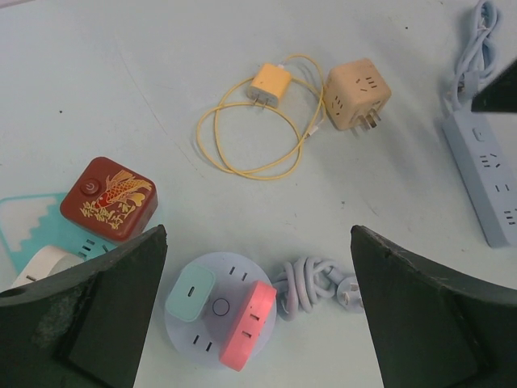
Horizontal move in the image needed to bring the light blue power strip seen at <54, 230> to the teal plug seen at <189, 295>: right.
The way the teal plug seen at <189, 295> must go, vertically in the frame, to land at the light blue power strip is up.
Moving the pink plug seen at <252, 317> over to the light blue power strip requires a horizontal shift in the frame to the left.
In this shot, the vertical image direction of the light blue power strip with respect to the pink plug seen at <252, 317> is up.
